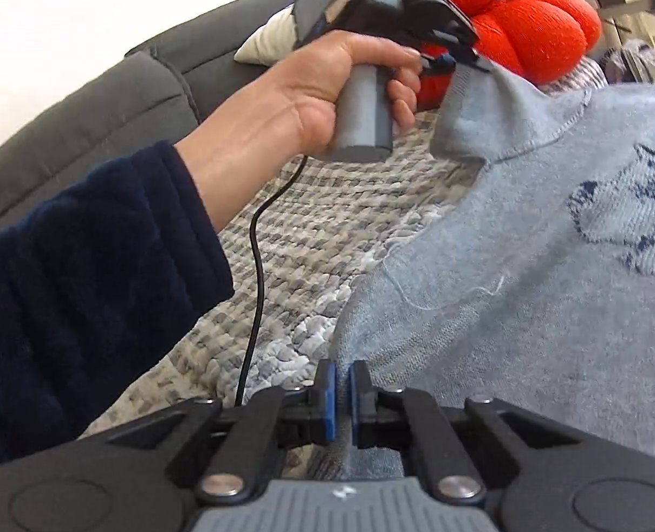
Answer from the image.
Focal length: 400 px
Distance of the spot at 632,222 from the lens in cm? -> 17.7
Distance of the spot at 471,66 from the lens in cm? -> 32.1
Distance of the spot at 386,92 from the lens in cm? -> 24.8
